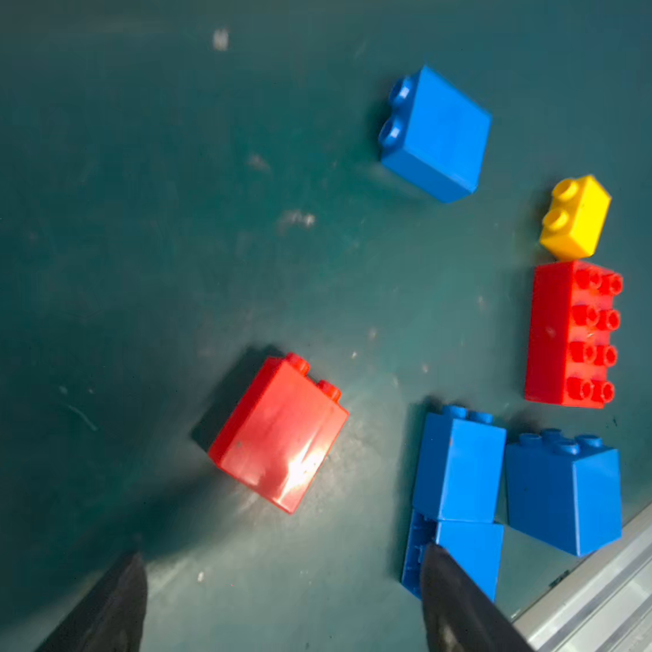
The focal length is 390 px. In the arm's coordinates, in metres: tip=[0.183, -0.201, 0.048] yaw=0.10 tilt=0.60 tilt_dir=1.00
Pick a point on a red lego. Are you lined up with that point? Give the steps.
Red lego: pixel (283, 427)
Going straight down, the gripper lands at: (229, 482)
Gap right in the image ~ 0.014 m
Gap up in the image ~ 0.020 m
Image right, in the arm's axes = (cos(yaw), sin(yaw)) = (cos(0.10), sin(0.10)) = (0.995, 0.100)
Image up, in the arm's axes = (-sin(yaw), cos(yaw)) = (-0.100, 0.995)
Move = gap right * image right + gap up * image up = 0.014 * (0.995, 0.100) + 0.020 * (-0.100, 0.995) = (0.012, 0.021) m
Goal = tip + move = (0.183, -0.201) + (0.012, 0.021) = (0.195, -0.180) m
Distance to move = sqrt(0.012**2 + 0.021**2) = 0.024 m
Lined up (within 0.02 m)? 0.024 >= 0.02, so no
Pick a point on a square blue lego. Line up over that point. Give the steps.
Square blue lego: pixel (433, 136)
Going straight down, the gripper lands at: (229, 482)
Gap right in the image ~ 0.074 m
Gap up in the image ~ 0.116 m
Image right, in the arm's axes = (cos(yaw), sin(yaw)) = (cos(0.10), sin(0.10)) = (0.995, 0.100)
Image up, in the arm's axes = (-sin(yaw), cos(yaw)) = (-0.100, 0.995)
Move = gap right * image right + gap up * image up = 0.074 * (0.995, 0.100) + 0.116 * (-0.100, 0.995) = (0.062, 0.123) m
Goal = tip + move = (0.183, -0.201) + (0.062, 0.123) = (0.245, -0.078) m
Distance to move = sqrt(0.062**2 + 0.123**2) = 0.138 m
Already lined up (within 0.02 m)? 0.138 >= 0.02, so no
